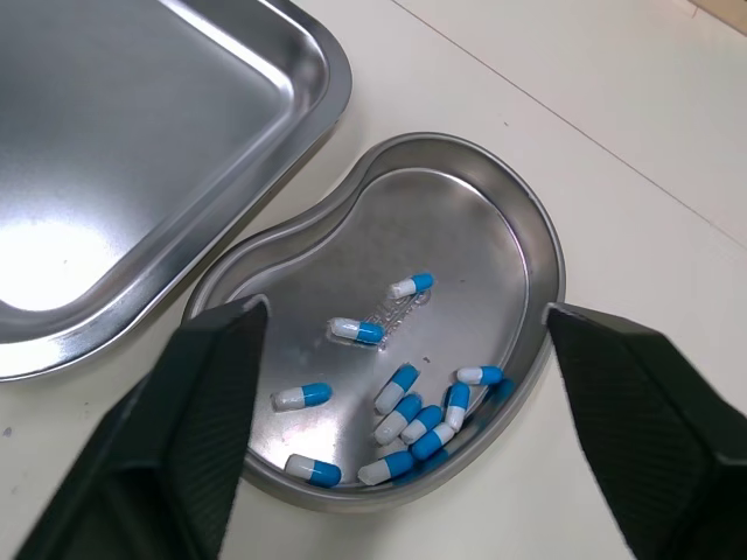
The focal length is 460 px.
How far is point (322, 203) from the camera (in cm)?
18.6
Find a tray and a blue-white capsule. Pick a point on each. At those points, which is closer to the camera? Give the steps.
Tray: at (432, 203), depth ≈ 22.1 cm
Blue-white capsule: at (318, 473), depth ≈ 15.1 cm
Compare the depths: 15.1 < 22.1
Closer to the camera: blue-white capsule
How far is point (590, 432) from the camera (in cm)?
8.2
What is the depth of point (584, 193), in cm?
25.9
